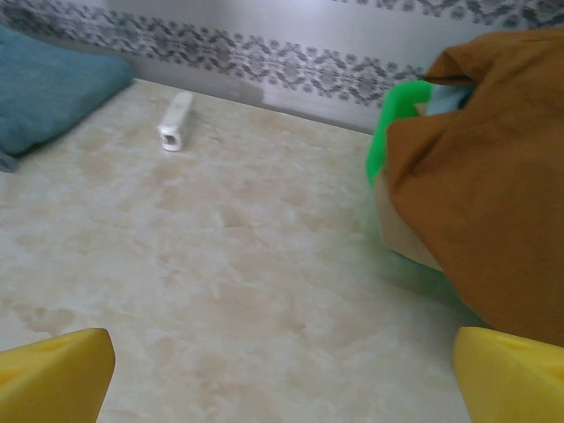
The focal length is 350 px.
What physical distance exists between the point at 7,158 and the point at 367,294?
468 millimetres

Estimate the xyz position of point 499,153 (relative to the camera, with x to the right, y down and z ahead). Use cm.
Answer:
(14.8, -4.2, 23.4)

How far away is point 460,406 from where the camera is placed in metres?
0.269

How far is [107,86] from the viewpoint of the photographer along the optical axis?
567mm

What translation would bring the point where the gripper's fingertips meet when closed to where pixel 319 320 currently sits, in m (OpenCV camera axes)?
(0.033, 0.061, 0.223)

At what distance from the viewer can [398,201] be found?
265 mm

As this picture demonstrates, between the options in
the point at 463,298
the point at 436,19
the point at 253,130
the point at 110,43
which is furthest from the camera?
the point at 110,43

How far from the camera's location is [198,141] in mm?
506

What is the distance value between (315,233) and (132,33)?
0.496 m

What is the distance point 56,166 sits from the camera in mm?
454

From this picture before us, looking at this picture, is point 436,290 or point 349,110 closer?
point 436,290

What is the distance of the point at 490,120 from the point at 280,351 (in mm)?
242

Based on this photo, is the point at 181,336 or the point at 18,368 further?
the point at 181,336

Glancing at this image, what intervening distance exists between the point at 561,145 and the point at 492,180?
0.041 metres

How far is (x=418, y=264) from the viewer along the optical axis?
36.6cm

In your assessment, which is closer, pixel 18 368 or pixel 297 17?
pixel 18 368

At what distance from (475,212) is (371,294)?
14.0cm

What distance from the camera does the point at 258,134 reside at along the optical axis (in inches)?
20.66

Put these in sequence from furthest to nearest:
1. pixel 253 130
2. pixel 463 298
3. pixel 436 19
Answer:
pixel 253 130, pixel 436 19, pixel 463 298

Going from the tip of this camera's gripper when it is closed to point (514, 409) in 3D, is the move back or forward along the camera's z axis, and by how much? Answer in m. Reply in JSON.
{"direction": "back", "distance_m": 0.022}

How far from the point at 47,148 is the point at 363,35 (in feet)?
1.527

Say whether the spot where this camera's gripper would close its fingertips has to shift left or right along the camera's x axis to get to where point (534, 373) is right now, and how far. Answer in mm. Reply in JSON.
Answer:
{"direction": "right", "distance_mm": 48}

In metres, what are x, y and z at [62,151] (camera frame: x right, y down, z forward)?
(-0.306, -0.089, 0.477)

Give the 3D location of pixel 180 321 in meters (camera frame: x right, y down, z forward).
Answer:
(-0.091, 0.095, 0.310)

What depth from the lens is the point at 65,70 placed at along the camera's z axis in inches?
22.73

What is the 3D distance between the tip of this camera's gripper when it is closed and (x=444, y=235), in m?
0.181

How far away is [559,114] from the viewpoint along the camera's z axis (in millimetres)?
218
